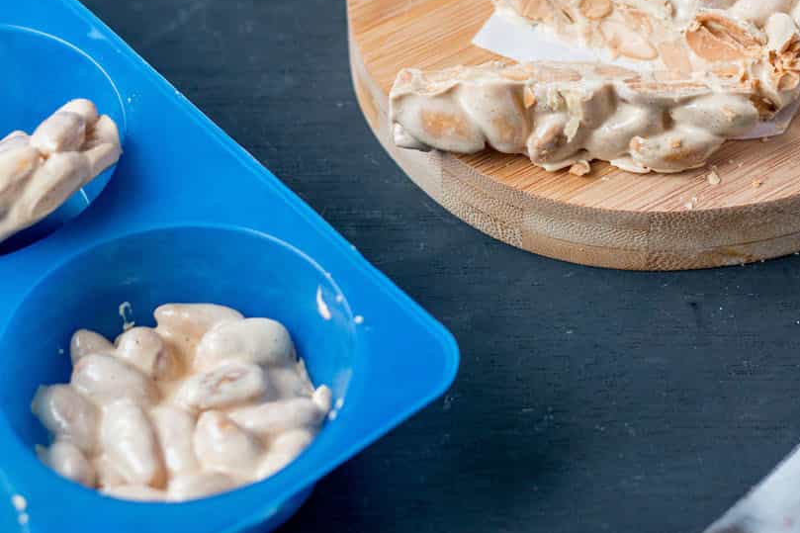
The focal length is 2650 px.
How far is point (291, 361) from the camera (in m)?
0.63
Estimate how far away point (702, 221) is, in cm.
64.8
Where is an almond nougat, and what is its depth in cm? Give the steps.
Location: (569, 116)
Edges: (390, 105), (755, 122)
Size in the image = √((755 − 390)² + (122 − 105)²) = 365 px
Real size ≈ 8.9 cm
Depth = focal length × real size ÷ size in the image = 2650 × 8.9 ÷ 365 = 64.6 cm
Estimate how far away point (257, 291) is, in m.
0.64
